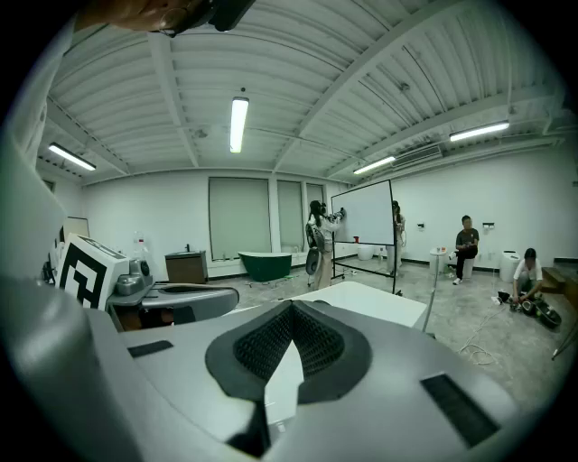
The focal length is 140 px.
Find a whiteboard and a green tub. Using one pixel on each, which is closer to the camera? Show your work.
Whiteboard: at (362, 217), depth ≈ 234.2 cm
Green tub: at (264, 265), depth ≈ 339.6 cm
Depths: 234.2 < 339.6
Closer to the camera: whiteboard
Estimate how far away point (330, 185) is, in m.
5.300
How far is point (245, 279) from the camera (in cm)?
362.7
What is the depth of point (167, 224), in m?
3.099
